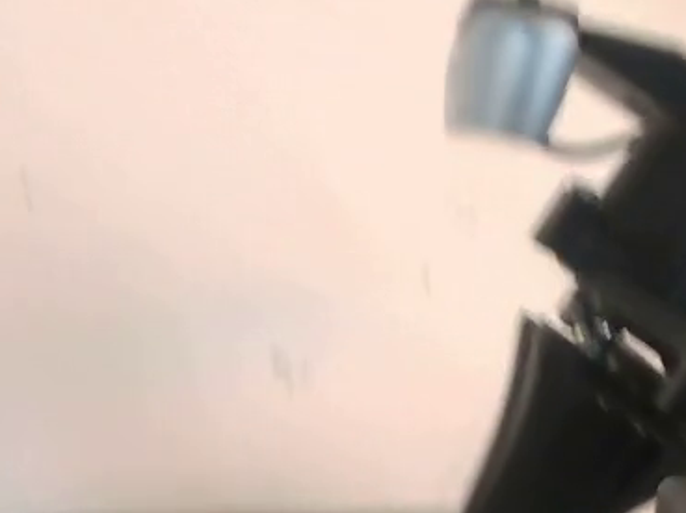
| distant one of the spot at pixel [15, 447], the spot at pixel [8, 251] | the spot at pixel [8, 251] |
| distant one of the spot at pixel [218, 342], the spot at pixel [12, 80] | the spot at pixel [12, 80] |
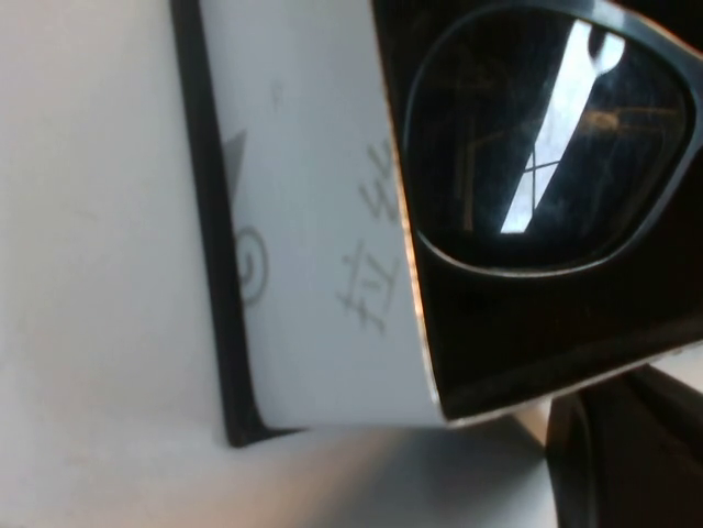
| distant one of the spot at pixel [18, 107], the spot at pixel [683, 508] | the spot at pixel [18, 107] |
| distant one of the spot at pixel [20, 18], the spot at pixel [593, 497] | the spot at pixel [20, 18] |
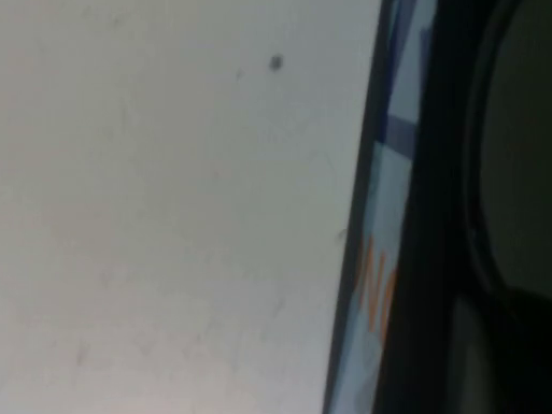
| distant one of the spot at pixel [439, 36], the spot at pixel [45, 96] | the spot at pixel [45, 96] |
